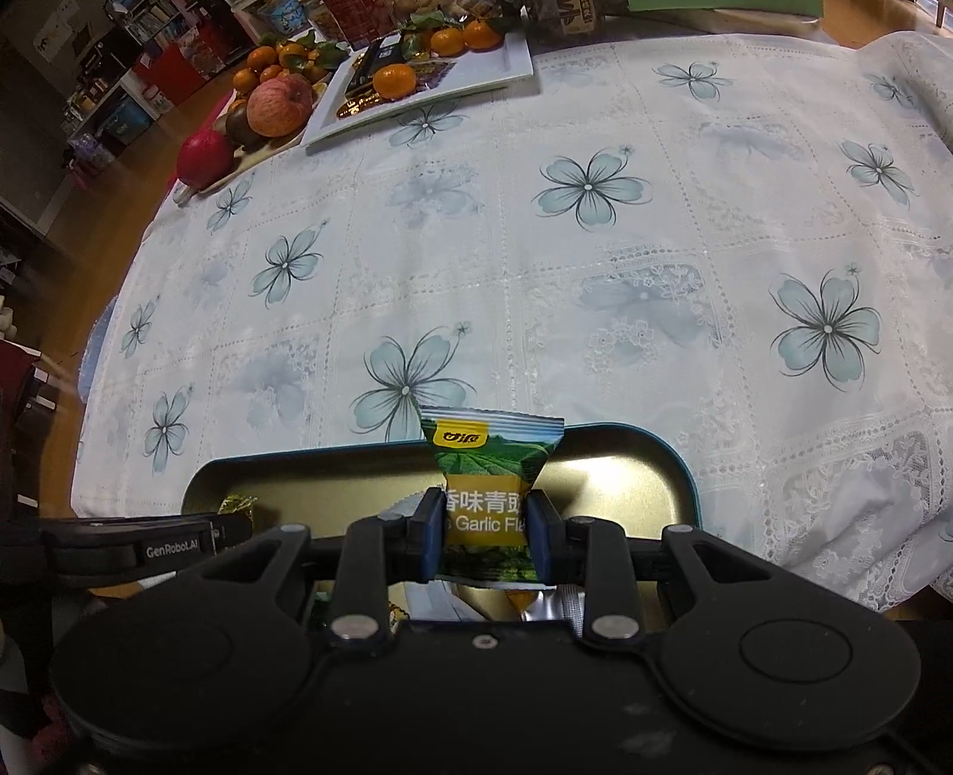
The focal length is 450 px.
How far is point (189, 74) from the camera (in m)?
1.73
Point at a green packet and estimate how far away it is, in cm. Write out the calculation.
Location: (491, 456)
Opposite edges: (477, 585), (492, 411)
Size in pixels = √((492 − 477)² + (585 − 411)²) = 175 px
Physical size ≈ 5.9 cm
Depth = focal length × physical size ÷ size in pixels = 450 × 5.9 ÷ 175 = 15.2 cm
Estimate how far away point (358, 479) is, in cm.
24.5
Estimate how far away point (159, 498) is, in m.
0.30
